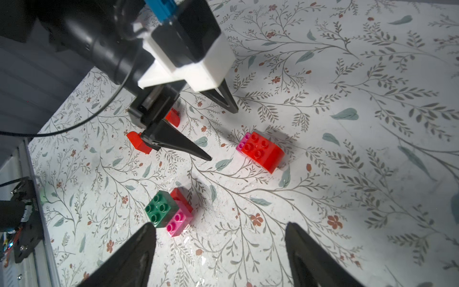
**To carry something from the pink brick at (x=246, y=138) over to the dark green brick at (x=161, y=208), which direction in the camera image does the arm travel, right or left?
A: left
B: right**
A: left

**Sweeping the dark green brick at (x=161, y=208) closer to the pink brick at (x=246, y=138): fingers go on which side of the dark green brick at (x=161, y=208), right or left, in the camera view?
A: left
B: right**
A: left

